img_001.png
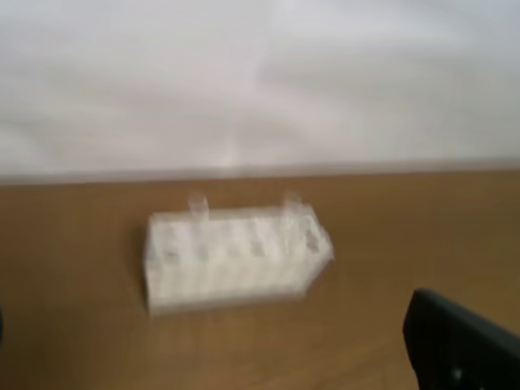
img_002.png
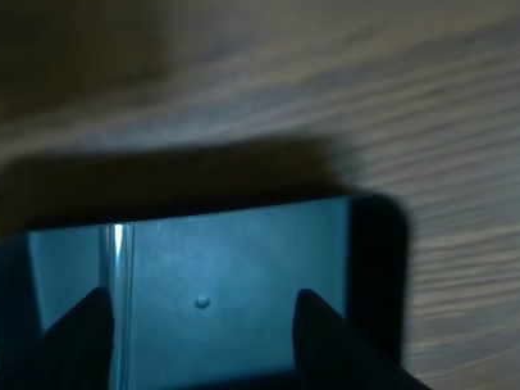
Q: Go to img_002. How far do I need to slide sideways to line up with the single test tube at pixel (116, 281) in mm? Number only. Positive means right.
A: -48
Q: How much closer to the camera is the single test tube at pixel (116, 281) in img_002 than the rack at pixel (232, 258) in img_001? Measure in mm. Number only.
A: 179
